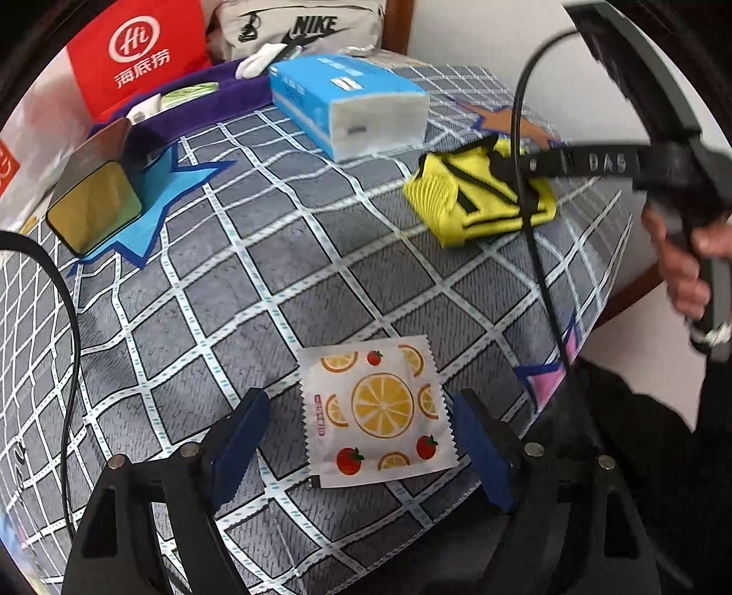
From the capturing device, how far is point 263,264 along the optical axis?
0.467ft

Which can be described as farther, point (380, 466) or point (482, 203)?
point (482, 203)

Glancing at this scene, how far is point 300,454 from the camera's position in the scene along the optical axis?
0.107 m

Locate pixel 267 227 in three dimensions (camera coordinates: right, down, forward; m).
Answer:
(-0.054, -0.052, 0.150)

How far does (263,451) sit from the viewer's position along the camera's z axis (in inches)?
4.14

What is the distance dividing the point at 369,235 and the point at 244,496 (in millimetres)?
149

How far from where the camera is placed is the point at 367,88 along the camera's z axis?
149mm

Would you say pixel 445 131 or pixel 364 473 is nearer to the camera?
pixel 364 473

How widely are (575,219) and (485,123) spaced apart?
0.155m

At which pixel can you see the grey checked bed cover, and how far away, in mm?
[256,273], 140 mm

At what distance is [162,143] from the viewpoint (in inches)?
7.87

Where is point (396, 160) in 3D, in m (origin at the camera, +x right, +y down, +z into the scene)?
(0.027, -0.120, 0.190)

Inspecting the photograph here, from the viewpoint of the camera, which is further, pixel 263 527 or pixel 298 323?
pixel 298 323

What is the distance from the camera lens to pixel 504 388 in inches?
4.93

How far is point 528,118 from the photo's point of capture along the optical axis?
281 millimetres

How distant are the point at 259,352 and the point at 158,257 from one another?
0.320 feet

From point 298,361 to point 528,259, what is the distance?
146mm

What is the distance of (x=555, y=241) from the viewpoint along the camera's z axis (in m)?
0.158
